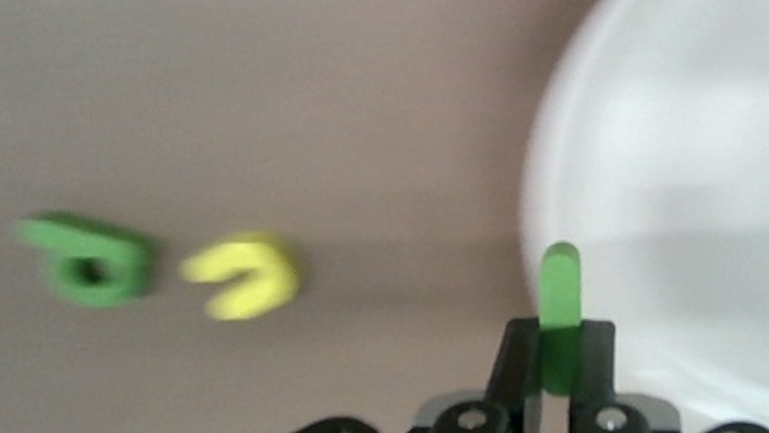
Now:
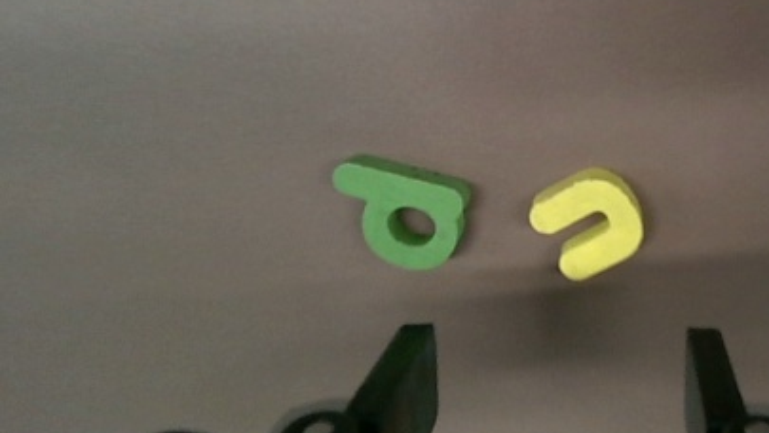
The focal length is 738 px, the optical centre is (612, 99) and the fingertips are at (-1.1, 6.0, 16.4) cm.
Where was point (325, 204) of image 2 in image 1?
[18, 249]
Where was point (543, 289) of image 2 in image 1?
[204, 326]
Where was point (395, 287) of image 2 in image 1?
[69, 322]
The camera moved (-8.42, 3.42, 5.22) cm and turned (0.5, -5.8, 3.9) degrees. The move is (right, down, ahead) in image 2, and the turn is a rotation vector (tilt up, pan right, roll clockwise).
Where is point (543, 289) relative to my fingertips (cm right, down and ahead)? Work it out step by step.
Same point in image 1: (204, 326)
Lens distortion: small
Corrected for the turn = (204, 326) rotated by (-0.5, 5.8, -3.9) degrees = (311, 346)
Shift in x = 311 - 543 = -232 px
Pixels from centre = 311 - 612 = -301 px
Depth = (focal length × move right - pixels from centre × move ahead) / shift = (738 × (-8.42) - (-301) × 5.22) / (-232) = (-6213.96 - (-1571.22)) / (-232) = -4642.74 / (-232) = 20.0 cm
Right of the camera = (x - centre x) × depth / focal length = (543 - 612) × 20.0 / 738 = -1.9 cm
Down from the camera = (y - centre y) × depth / focal length = (289 - 99) × 20.0 / 738 = 5.1 cm
Offset = (right, down, depth) - fingertips = (-1.9, 5.1, 20.0) - (-1.1, 6.0, 16.4) = (-0.8, -0.9, 3.6) cm
Between the fingers? no
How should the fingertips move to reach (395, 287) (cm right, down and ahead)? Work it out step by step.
Same point in image 1: (69, 322)
Lens distortion: small
Corrected for the turn = (69, 322) rotated by (-0.5, 5.8, -3.9) degrees = (190, 346)
Shift in x = 190 - 395 = -205 px
Pixels from centre = 190 - 612 = -422 px
Depth = (focal length × move right - pixels from centre × move ahead) / shift = (738 × (-8.42) - (-422) × 5.22) / (-205) = (-6213.96 - (-2202.84)) / (-205) = -4011.12 / (-205) = 19.6 cm
Right of the camera = (x - centre x) × depth / focal length = (395 - 612) × 19.6 / 738 = -5.8 cm
Down from the camera = (y - centre y) × depth / focal length = (287 - 99) × 19.6 / 738 = 5.0 cm
Offset = (right, down, depth) - fingertips = (-5.8, 5.0, 19.6) - (-1.1, 6.0, 16.4) = (-4.7, -1.0, 3.2) cm
Between the fingers? no
